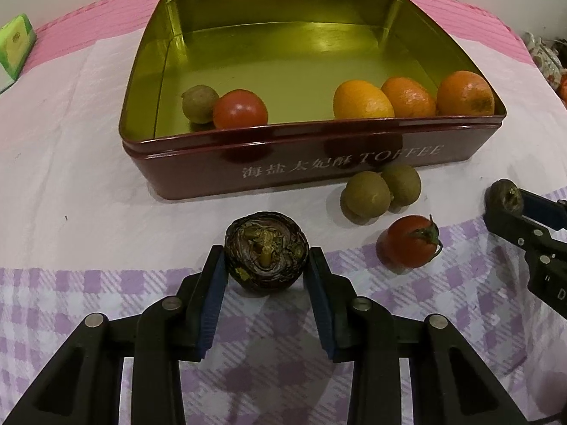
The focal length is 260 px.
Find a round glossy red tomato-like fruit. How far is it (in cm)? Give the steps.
Location: (238, 108)
Edges: (213, 110), (266, 107)
Size in pixels = √((266 − 213)² + (110 − 107)²) = 53 px
Physical size ≈ 3.0 cm
Depth = focal length × physical size / size in pixels = 260 × 3.0 / 53 = 14.7 cm
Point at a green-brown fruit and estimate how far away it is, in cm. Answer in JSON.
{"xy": [200, 98], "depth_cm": 14.9}
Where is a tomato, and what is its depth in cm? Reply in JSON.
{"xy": [410, 243], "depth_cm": 10.9}
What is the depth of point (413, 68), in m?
0.20
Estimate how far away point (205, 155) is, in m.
0.11
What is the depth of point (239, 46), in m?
0.21
